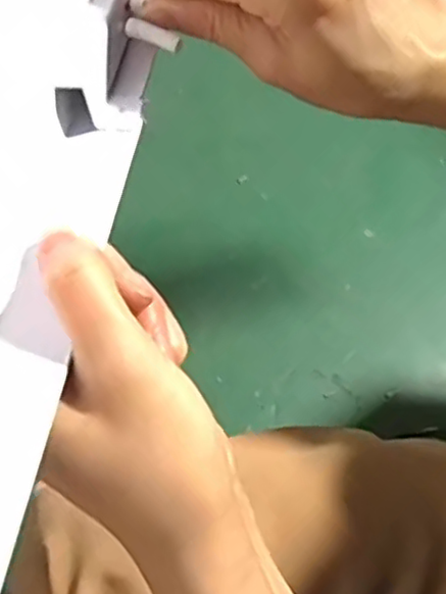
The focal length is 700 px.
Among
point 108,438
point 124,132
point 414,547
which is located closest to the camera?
point 108,438

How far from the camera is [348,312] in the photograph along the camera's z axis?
104.2 cm

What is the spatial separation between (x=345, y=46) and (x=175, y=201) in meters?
0.80

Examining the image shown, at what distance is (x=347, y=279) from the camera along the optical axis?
3.541ft

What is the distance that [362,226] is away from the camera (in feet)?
3.58

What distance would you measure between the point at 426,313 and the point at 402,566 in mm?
728

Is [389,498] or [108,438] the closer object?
[108,438]

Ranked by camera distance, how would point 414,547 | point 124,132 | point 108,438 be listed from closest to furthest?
point 108,438 → point 124,132 → point 414,547

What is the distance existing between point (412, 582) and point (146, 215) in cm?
71.8

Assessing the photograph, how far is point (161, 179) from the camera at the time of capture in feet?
3.37

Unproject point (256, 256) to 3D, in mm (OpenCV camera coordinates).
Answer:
(50, -60, 1042)

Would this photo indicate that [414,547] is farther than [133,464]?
Yes

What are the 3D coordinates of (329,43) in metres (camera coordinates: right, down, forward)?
(0.037, -0.088, 0.240)

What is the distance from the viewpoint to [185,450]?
0.668 feet

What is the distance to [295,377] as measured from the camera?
994mm

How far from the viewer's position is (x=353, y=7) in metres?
0.24

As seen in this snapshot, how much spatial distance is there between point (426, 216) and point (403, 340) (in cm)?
19.3

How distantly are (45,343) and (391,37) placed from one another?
0.534ft

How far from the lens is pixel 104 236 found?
8.94 inches

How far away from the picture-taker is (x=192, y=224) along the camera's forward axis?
3.394 ft

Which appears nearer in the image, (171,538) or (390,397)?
(171,538)

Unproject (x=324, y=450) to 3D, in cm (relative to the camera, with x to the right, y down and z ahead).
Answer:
(6.0, 9.1, 43.0)

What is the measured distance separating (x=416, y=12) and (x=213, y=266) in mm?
769
